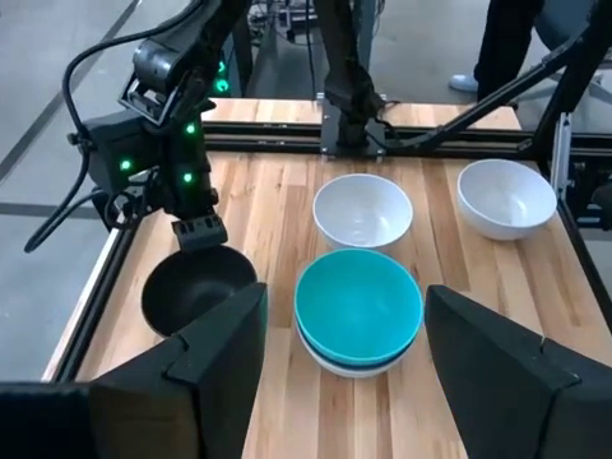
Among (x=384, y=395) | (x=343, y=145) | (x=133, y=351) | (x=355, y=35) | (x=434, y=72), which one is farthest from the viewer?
(x=434, y=72)

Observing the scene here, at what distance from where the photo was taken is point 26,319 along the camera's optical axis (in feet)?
5.23

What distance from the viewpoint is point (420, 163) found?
0.82 meters

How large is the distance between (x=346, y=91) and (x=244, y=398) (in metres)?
0.67

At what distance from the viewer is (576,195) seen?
0.86 m

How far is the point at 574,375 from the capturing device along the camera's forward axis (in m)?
0.06

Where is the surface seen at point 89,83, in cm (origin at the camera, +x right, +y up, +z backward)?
(-141.4, 95.6, -272.8)

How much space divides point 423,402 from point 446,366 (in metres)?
0.48

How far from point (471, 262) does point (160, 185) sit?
0.48 metres

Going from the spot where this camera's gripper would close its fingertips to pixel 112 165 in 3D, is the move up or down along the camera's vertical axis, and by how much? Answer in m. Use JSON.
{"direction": "up", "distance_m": 0.087}

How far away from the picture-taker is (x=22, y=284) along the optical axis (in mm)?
1699

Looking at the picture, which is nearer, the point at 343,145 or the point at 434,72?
the point at 343,145

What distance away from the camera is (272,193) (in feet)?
2.52

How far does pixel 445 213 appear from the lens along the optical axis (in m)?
0.73

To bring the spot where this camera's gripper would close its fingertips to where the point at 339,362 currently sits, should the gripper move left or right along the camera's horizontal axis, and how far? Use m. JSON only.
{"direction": "right", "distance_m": 0.027}

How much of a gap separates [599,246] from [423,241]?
154.2cm

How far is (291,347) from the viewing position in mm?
569

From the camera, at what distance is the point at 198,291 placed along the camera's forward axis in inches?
23.83

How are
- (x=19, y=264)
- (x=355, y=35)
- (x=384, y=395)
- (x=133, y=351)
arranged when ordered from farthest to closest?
(x=19, y=264) > (x=355, y=35) > (x=133, y=351) > (x=384, y=395)

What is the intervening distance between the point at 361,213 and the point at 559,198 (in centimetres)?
38.3

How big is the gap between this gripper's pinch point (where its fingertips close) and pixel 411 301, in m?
0.42

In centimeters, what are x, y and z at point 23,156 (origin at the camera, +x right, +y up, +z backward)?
(-152.4, 39.6, -225.2)

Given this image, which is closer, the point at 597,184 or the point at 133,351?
the point at 133,351

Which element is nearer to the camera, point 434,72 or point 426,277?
point 426,277

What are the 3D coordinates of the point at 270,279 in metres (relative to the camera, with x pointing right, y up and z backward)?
(-0.054, -0.078, -0.644)

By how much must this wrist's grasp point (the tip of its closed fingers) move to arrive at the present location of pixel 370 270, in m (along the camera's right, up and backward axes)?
(0.072, -0.034, -0.430)

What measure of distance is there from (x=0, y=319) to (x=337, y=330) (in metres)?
1.64
